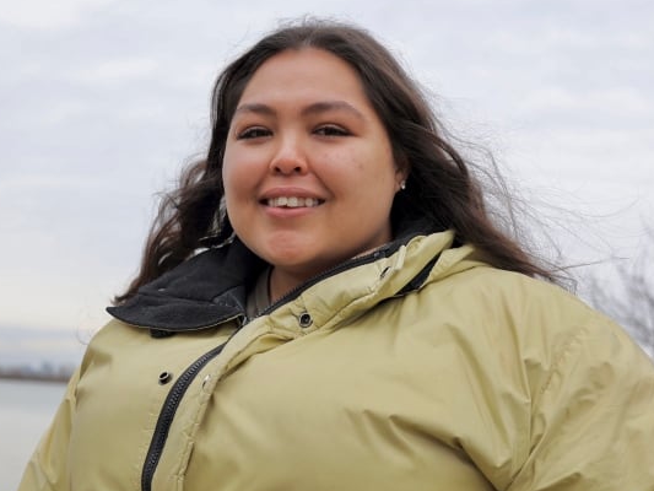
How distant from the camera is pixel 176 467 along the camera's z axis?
6.03ft

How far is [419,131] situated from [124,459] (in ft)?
3.19

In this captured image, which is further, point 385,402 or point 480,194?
point 480,194

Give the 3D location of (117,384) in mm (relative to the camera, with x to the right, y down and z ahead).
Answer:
(-454, 302, 2087)

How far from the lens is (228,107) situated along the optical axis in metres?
2.49

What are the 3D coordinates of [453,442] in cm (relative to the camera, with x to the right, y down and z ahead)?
(22, 35, 173)

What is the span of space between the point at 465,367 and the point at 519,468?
7.9 inches

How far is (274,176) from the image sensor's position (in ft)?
6.91

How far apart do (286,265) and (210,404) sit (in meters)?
0.41

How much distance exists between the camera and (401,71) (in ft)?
7.49

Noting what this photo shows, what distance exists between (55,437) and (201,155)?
87 centimetres

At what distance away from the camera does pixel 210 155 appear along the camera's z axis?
263 cm

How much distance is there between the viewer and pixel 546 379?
5.86 ft

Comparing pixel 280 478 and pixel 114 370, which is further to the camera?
pixel 114 370

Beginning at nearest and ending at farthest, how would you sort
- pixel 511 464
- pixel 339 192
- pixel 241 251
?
pixel 511 464 < pixel 339 192 < pixel 241 251

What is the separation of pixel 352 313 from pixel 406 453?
0.33m

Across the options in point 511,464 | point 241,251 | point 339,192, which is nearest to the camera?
point 511,464

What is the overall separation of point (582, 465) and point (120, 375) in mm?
987

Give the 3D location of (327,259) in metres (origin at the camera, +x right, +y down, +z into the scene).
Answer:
(0.00, 0.03, 2.18)

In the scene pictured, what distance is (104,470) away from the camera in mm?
2006

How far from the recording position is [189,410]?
1.88 metres

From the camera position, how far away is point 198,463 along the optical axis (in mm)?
1839
